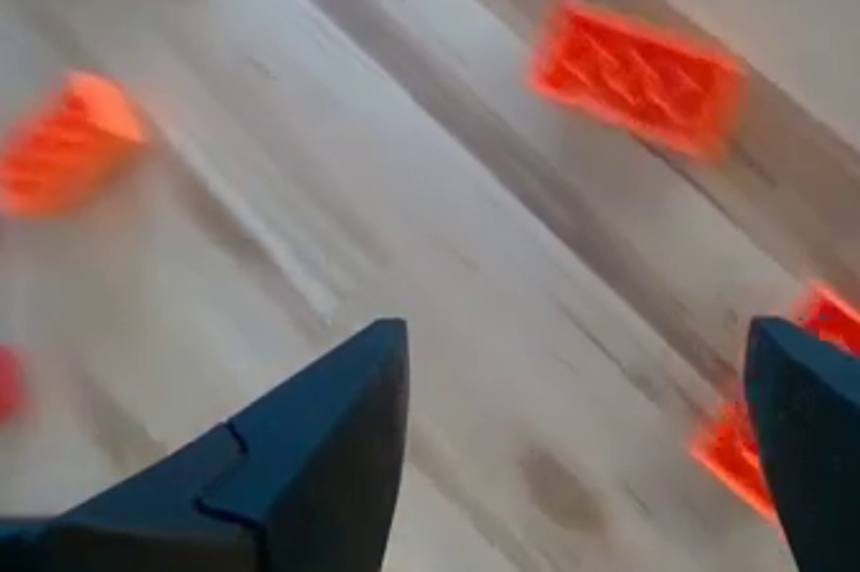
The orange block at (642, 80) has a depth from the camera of 27 centimeters.
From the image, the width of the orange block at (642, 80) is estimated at 3 centimeters.
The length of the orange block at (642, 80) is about 7 centimeters.
